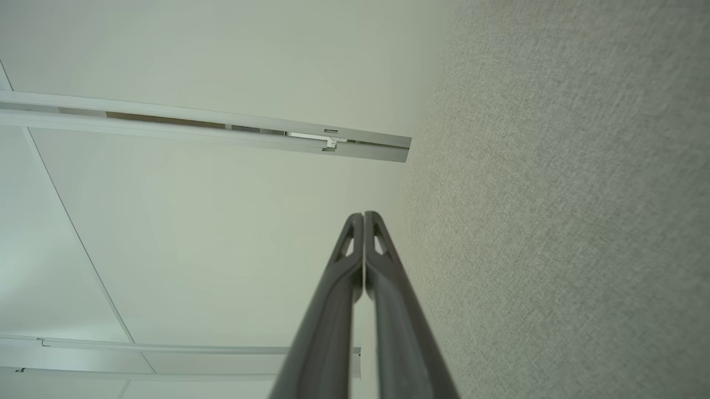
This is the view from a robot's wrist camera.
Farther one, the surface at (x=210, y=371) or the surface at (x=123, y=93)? The surface at (x=210, y=371).
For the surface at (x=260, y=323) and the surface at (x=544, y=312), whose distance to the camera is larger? The surface at (x=260, y=323).
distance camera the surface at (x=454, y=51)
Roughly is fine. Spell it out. Thirty-one centimetres.
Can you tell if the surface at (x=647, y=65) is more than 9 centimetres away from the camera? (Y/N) Y.
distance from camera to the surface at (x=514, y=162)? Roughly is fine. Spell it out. Nineteen centimetres.
